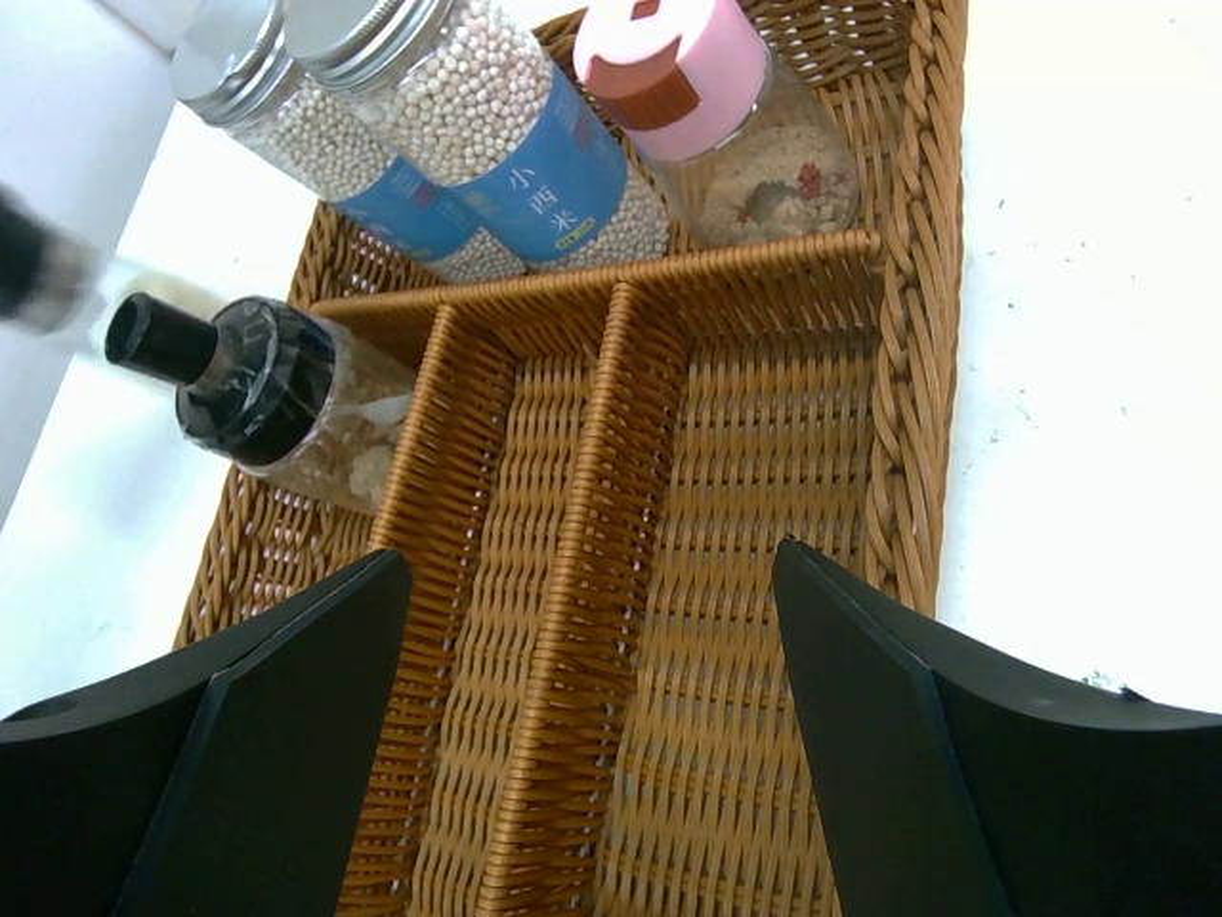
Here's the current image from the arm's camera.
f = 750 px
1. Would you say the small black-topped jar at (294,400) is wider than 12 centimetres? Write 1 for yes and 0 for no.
0
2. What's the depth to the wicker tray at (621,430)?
25.1 centimetres
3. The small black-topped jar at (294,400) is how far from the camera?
25.5 centimetres
